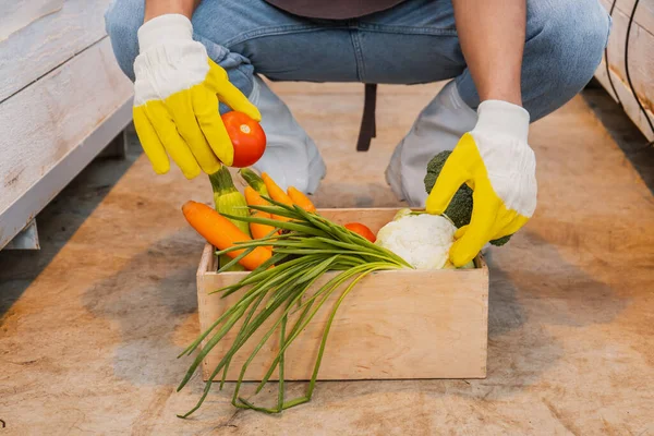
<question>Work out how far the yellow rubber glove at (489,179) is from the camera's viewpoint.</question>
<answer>5.5 feet</answer>
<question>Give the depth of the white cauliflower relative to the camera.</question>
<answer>5.8 feet</answer>
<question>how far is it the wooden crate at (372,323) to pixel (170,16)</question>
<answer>1.8 feet</answer>
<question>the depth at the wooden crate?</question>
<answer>5.7 feet</answer>
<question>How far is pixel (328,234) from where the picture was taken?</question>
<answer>5.6 feet</answer>
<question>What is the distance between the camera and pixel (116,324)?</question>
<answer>6.4 feet</answer>
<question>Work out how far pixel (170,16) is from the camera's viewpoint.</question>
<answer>5.9 feet</answer>
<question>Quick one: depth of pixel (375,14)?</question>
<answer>6.5 feet</answer>
